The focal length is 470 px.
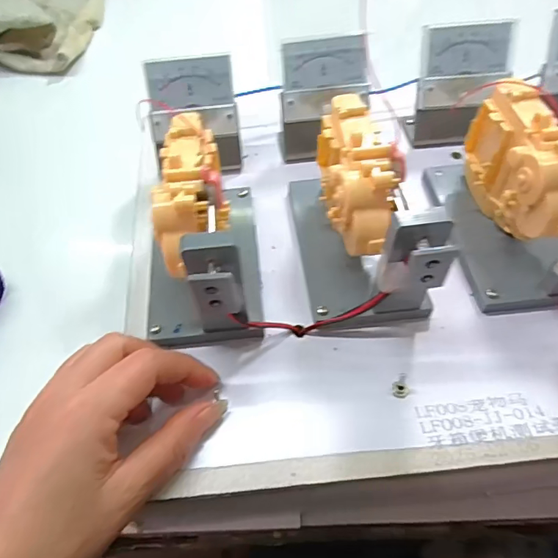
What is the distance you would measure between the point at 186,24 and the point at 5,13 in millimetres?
237

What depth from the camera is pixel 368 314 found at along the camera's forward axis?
0.277 meters

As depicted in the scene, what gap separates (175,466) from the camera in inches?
8.72

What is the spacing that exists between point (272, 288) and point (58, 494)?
0.164 meters

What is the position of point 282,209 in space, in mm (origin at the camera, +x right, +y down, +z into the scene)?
(2, -50, 336)

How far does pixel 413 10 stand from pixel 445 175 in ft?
1.363

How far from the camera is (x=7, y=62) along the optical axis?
0.566 meters

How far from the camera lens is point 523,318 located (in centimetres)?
28.5

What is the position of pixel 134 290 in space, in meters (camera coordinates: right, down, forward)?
(-0.092, 0.008, 0.291)

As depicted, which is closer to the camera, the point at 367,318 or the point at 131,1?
the point at 367,318

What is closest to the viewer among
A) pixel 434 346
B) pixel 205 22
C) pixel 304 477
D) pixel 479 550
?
pixel 304 477

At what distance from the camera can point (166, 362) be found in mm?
228

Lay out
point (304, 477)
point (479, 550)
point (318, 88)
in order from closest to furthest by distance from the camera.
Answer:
1. point (304, 477)
2. point (318, 88)
3. point (479, 550)

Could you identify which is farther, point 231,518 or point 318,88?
point 318,88

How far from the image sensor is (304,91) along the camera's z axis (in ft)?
1.121

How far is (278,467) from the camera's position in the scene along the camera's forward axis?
0.758 feet

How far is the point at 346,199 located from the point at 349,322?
0.249 ft

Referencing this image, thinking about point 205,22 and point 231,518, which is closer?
point 231,518

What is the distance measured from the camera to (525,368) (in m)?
0.263

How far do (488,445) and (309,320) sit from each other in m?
0.112

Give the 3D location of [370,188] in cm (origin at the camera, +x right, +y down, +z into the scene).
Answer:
(4.6, -4.5, 23.9)

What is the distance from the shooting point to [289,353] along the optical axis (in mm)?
271

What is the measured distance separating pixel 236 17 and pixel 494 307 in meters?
0.587
